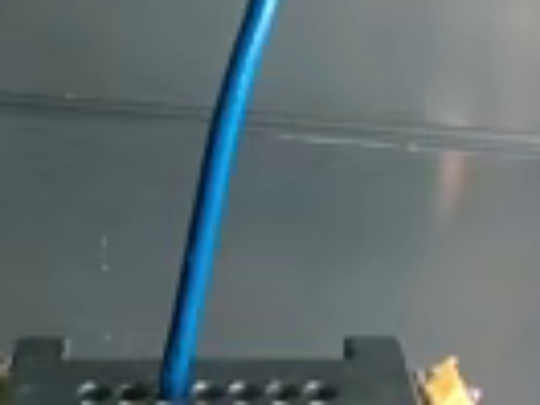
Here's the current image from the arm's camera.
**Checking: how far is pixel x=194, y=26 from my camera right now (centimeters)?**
22.6 cm.

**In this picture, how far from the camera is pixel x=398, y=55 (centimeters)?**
It's roughly 22.3 cm from the lens.

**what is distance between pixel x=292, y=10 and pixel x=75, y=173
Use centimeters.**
Estimated: 5.2 cm.

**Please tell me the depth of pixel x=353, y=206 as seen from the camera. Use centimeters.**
Maybe 23.1 cm.

